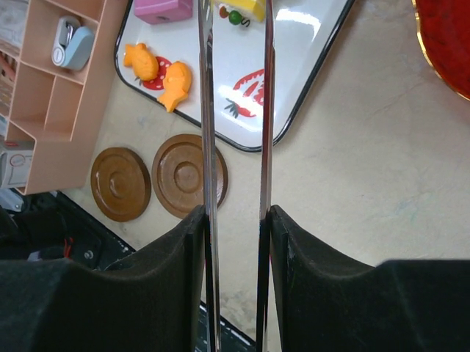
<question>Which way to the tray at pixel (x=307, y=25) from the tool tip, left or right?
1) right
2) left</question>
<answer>1)</answer>
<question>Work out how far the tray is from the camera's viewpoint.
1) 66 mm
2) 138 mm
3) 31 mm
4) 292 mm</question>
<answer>4)</answer>
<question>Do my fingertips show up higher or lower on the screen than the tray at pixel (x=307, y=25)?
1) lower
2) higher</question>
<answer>1)</answer>
